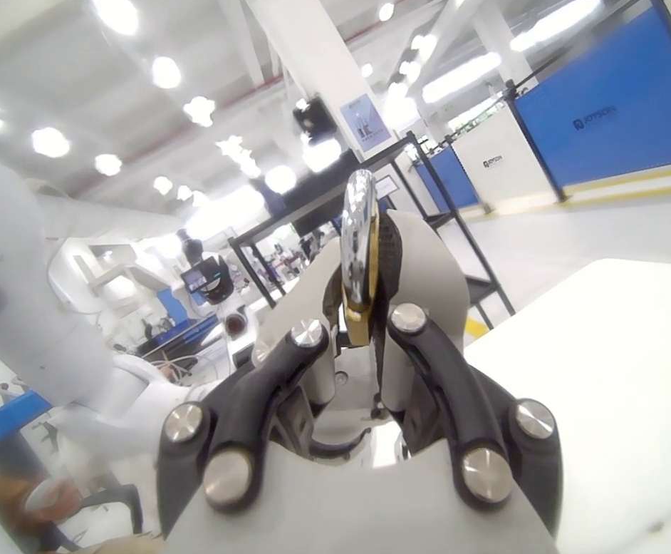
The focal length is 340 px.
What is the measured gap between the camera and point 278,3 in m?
2.581

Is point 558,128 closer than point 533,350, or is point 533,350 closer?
point 533,350

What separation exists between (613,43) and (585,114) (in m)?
0.526

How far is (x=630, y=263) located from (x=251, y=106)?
5388mm

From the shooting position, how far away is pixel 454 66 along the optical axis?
540.2cm

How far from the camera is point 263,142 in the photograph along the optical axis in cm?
568.8

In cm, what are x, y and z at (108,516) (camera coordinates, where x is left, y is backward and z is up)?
(170.5, -276.5, -179.9)

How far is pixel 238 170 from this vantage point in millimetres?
5986

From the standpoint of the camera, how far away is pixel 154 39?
3258mm

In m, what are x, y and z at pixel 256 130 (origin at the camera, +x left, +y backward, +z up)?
(1.289, -5.558, 2.424)

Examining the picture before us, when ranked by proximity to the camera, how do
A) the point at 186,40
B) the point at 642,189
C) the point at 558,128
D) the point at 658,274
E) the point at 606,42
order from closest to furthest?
the point at 658,274
the point at 606,42
the point at 642,189
the point at 558,128
the point at 186,40

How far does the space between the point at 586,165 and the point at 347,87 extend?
203.4cm

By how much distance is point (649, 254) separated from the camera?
1.471 m

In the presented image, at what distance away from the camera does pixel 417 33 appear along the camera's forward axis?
16.122 feet

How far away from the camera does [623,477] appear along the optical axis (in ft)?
0.956

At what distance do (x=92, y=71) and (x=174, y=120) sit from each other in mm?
1425

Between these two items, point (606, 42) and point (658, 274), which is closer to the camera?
point (658, 274)
